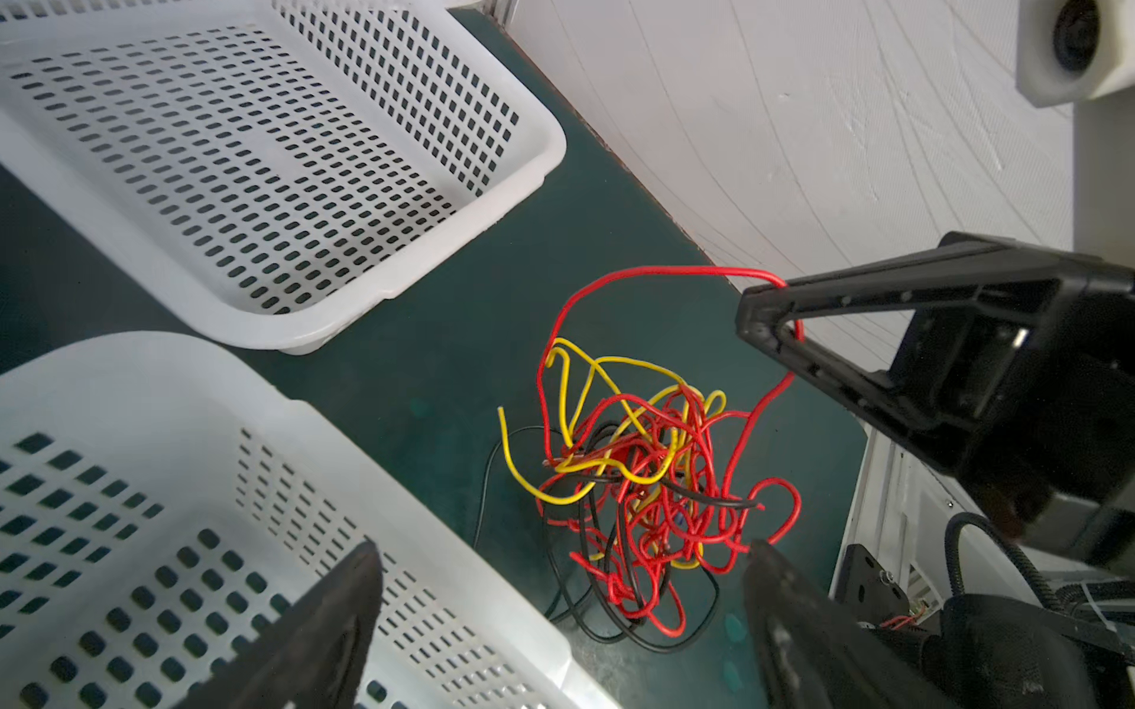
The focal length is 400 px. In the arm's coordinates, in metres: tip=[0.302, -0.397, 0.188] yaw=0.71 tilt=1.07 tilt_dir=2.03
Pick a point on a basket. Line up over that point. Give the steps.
Basket: at (278, 151)
Going straight down, the gripper lands at: (478, 583)
Error right in the image ≈ -0.161 m
Error up in the image ≈ 0.274 m
Image right, in the arm's axes = (cos(yaw), sin(yaw)) = (cos(0.71), sin(0.71)) = (0.758, 0.652)
Image up, in the arm's axes = (-sin(yaw), cos(yaw)) = (-0.652, 0.758)
Move = error right × image right + error up × image up = -0.161 × (0.758, 0.652) + 0.274 × (-0.652, 0.758) = (-0.301, 0.103) m
Target = tip + move = (0.302, -0.397) + (-0.301, 0.103) = (0.001, -0.294) m
Distance to move = √((-0.301)² + 0.103²) = 0.318 m
Lined up before moving (within 0.02 m)? 0.318 ≥ 0.02, so no
